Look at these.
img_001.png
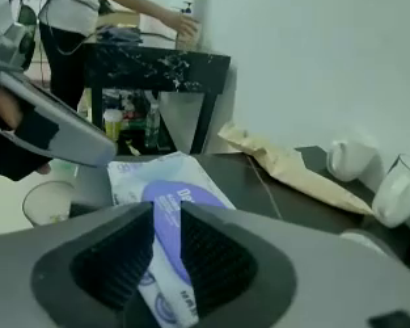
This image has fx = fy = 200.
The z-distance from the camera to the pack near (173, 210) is 19 cm.
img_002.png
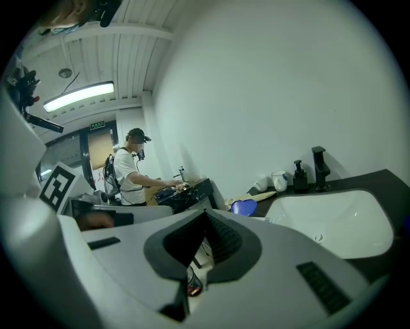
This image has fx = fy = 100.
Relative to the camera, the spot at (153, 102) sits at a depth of 173 cm.
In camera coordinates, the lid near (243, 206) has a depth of 36 cm.
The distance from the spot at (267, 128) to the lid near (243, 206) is 40 cm.
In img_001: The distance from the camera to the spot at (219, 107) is 79 cm.
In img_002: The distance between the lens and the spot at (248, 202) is 35 cm.
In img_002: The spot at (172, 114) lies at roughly 120 cm from the camera.
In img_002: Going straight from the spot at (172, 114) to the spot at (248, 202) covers 134 cm.
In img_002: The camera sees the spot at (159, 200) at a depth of 68 cm.
